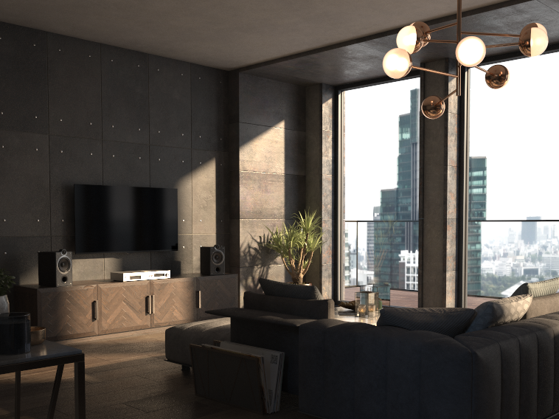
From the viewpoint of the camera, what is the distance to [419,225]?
25.0 feet

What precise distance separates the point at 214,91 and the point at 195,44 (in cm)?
108

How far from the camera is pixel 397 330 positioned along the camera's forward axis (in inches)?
132

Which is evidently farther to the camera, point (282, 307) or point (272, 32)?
point (272, 32)

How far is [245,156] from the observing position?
27.0 ft

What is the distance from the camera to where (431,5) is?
581 centimetres

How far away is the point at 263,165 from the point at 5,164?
319cm

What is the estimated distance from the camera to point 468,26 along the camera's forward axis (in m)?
6.23

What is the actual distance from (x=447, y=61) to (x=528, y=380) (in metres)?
4.91

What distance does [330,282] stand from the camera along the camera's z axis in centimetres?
883

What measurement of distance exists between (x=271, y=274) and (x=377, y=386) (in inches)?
208

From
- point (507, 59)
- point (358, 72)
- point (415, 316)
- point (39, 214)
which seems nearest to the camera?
point (415, 316)

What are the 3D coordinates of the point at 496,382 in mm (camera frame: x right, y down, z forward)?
(1021, 812, 2979)

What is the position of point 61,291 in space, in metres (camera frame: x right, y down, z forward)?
(-2.05, 0.78, 6.16)

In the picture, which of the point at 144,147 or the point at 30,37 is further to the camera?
the point at 144,147

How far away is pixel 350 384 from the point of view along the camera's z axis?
11.1 feet

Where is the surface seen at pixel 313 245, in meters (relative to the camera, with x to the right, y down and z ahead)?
(0.43, 0.45, 8.19)

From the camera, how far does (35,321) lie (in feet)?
19.8

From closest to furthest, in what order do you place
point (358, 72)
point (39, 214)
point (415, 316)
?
point (415, 316), point (39, 214), point (358, 72)

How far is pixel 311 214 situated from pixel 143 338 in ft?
10.6

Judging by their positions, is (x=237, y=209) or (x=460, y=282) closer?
(x=460, y=282)

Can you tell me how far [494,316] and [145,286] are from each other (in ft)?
13.9

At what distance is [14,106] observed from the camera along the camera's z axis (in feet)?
21.2
